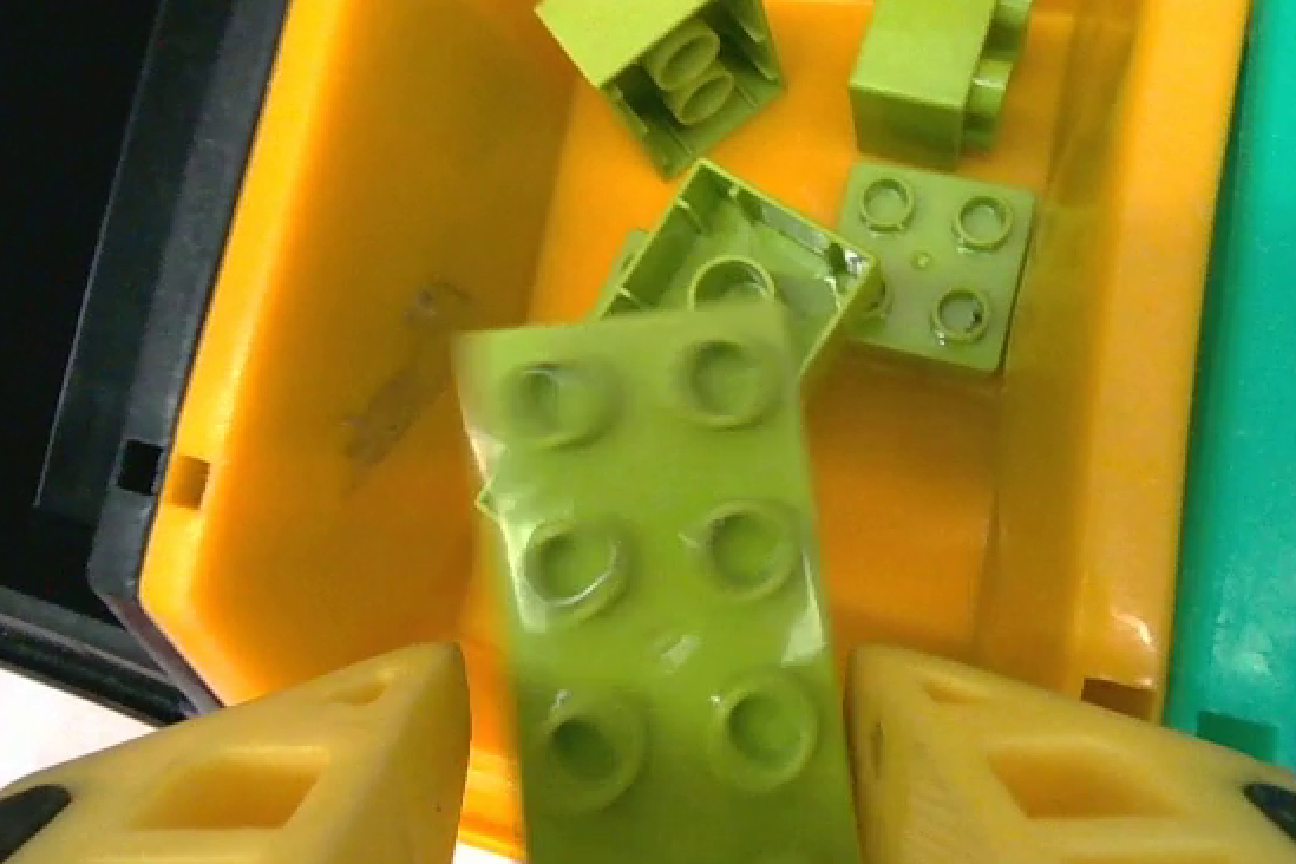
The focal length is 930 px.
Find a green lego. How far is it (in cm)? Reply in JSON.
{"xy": [650, 546], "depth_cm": 8.0}
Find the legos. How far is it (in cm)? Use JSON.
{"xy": [662, 591], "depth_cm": 8.0}
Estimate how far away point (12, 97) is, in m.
0.213
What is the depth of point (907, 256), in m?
0.159
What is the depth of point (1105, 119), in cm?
11.2
